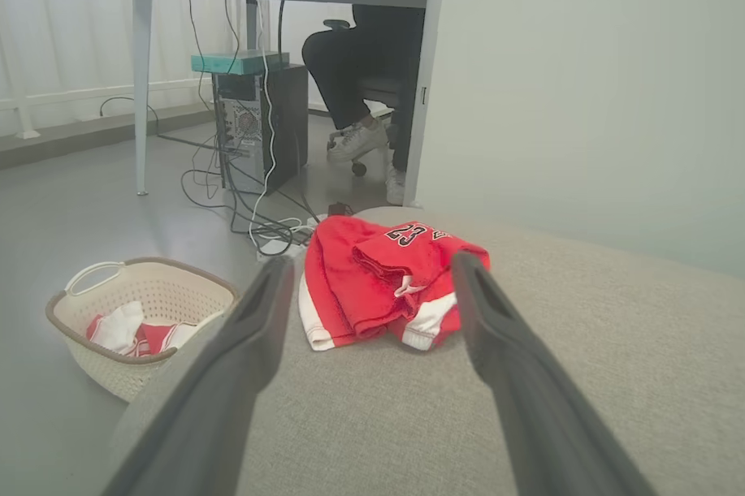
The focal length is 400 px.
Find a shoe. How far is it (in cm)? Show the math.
Location: (363, 140)
Opposite edges: (328, 151), (384, 129)
Span in pixels = sqrt((384 - 328)^2 + (151 - 129)^2) = 60 px
Real span ≈ 28.8 cm
Depth = focal length * real span / span in pixels = 400 * 28.8 / 60 = 192.0 cm
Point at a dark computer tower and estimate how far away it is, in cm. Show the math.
Location: (244, 131)
Opposite edges: (259, 73), (267, 192)
Span in pixels = sqrt((267 - 259)^2 + (192 - 73)^2) = 119 px
Real span ≈ 43.6 cm
Depth = focal length * real span / span in pixels = 400 * 43.6 / 119 = 146.6 cm
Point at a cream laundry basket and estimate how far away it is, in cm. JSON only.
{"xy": [182, 295], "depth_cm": 82.3}
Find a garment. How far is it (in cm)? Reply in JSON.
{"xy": [377, 287], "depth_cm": 34.9}
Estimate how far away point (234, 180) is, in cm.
158.1
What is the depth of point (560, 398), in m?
0.062
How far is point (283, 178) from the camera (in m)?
1.759
